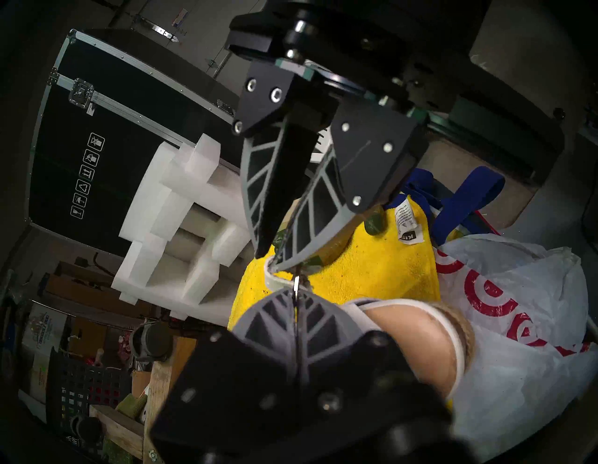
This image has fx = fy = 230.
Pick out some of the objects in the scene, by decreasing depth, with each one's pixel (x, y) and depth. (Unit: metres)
1. cardboard box: [140, 380]; 0.516 m
2. wooden plank: [164, 375]; 0.261 m
3. yellow towel: [381, 266]; 0.219 m
4. blue strap: [483, 185]; 0.191 m

